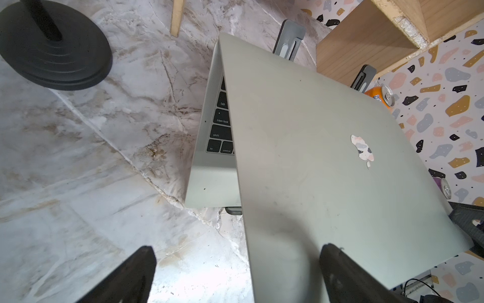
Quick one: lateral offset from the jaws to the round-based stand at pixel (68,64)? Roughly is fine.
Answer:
Left 0.22 m
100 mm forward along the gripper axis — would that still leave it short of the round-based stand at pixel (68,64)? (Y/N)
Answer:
Y
